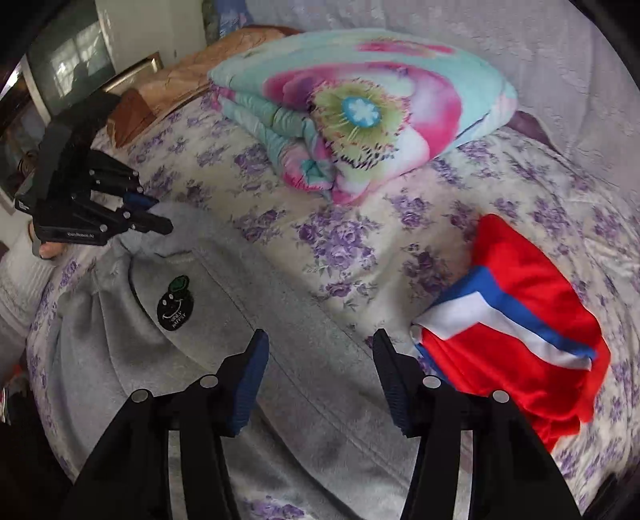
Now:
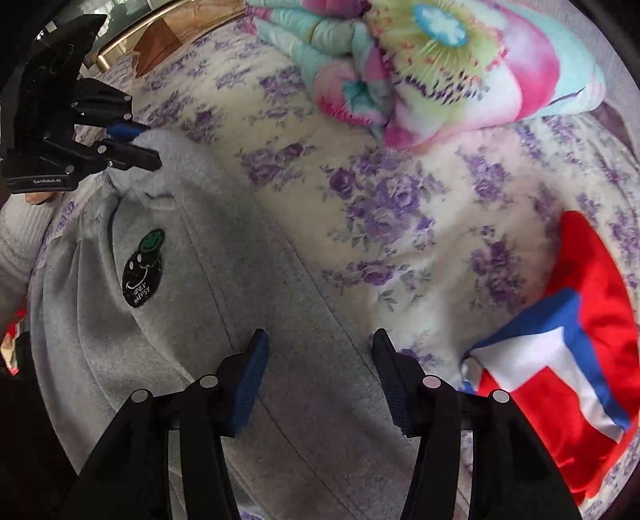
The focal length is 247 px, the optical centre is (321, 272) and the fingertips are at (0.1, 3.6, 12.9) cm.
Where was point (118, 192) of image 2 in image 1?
[129, 252]
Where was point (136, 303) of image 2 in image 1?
[174, 327]
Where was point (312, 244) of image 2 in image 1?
[294, 277]
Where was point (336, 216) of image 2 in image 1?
[307, 256]
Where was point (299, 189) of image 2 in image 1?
[280, 242]
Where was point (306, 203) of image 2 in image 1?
[286, 250]
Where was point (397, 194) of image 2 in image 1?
[345, 235]
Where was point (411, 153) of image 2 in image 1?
[351, 206]
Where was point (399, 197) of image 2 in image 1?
[346, 237]
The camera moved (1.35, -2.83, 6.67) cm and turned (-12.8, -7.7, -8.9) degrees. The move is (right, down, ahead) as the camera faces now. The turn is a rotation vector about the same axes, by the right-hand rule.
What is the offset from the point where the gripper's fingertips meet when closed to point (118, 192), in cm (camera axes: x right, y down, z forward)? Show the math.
In image 1: (129, 252)
Lens distortion: too large to triangulate
Depth by eye ≈ 15.1 cm
Right of the camera ≈ -17.7 cm
Down from the camera ≈ -7.0 cm
From the fingertips = (right, down, depth) − fingertips = (-17.7, -7.0, 15.1) − (0.1, 3.6, 12.9) = (-17.8, -10.6, 2.2) cm
Would the fingertips close on that exact spot? no
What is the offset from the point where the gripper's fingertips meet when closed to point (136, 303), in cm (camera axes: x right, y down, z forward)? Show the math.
In image 1: (174, 327)
Lens distortion: too large to triangulate
Depth by eye ≈ 11.0 cm
Right of the camera ≈ -10.5 cm
Down from the camera ≈ 1.7 cm
From the fingertips = (right, down, depth) − fingertips = (-10.5, 1.7, 11.0) − (0.1, 3.6, 12.9) = (-10.6, -1.9, -1.9) cm
Would the fingertips close on that exact spot? no
